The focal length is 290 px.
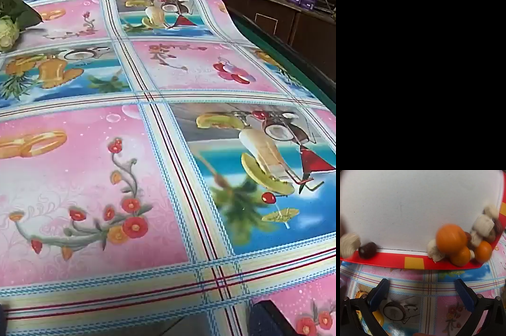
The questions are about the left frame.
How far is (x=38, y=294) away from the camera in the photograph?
0.339 ft

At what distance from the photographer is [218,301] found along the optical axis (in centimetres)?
11.2

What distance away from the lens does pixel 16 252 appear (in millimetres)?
116

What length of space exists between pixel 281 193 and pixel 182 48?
0.220 m

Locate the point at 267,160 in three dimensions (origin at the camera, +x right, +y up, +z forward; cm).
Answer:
(6.6, 0.6, 18.5)

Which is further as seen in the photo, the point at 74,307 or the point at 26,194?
the point at 26,194

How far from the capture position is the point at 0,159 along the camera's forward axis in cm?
15.8

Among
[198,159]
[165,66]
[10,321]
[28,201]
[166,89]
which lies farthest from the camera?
[165,66]

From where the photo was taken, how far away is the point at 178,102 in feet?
0.726

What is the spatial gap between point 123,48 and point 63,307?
273mm

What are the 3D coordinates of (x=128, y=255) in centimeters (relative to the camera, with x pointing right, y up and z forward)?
(-1.7, -3.9, 12.3)

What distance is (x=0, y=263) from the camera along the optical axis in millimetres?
110

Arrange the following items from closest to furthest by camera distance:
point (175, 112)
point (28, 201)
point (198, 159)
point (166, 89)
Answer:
point (28, 201), point (198, 159), point (175, 112), point (166, 89)

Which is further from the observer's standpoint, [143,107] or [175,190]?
[143,107]

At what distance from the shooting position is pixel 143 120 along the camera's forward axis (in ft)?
0.647

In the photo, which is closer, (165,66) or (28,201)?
(28,201)

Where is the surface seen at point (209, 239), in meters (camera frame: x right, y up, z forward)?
(0.020, -0.033, 0.135)

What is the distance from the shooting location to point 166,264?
0.401ft

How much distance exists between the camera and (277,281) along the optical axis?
0.122m

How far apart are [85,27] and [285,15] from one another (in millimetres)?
1104

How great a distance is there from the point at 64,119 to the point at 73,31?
0.223m

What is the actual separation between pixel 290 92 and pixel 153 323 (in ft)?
0.842

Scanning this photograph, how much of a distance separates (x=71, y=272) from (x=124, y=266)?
2.3 cm
